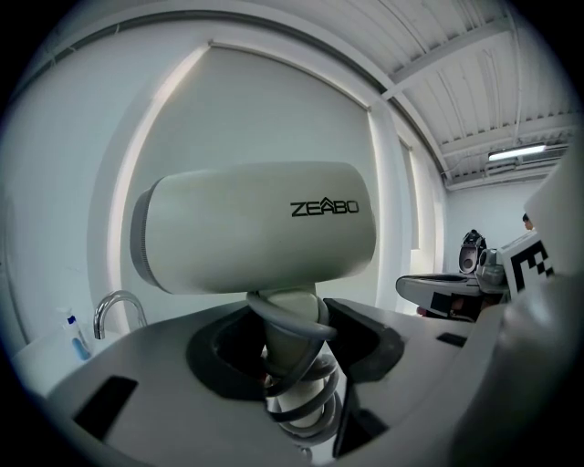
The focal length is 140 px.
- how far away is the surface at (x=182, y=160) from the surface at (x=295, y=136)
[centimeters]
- 54.4cm
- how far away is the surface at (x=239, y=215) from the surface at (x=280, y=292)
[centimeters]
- 5.6cm
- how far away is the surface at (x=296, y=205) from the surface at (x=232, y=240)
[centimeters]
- 3.9cm
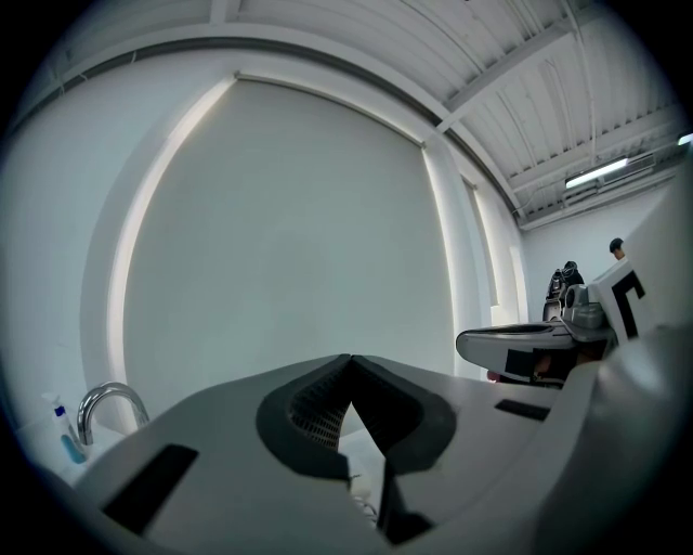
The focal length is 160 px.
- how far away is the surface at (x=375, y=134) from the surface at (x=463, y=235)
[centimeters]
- 87.3cm
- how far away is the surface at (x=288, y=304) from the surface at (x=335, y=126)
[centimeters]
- 94.5cm
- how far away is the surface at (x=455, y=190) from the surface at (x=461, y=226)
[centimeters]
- 28.0cm
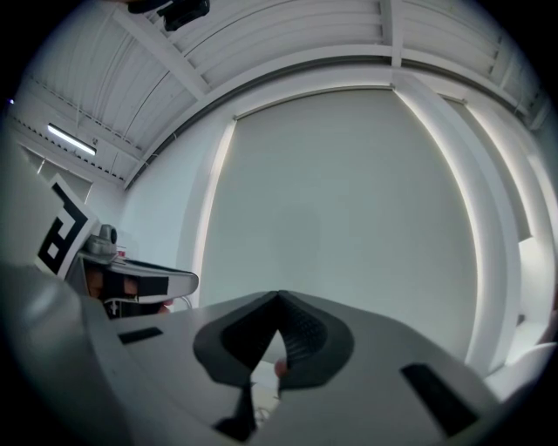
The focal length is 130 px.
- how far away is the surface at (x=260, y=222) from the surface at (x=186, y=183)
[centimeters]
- 59.6cm
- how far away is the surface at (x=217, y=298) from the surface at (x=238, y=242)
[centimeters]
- 31.9cm
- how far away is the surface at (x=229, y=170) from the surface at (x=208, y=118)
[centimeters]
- 80.4cm
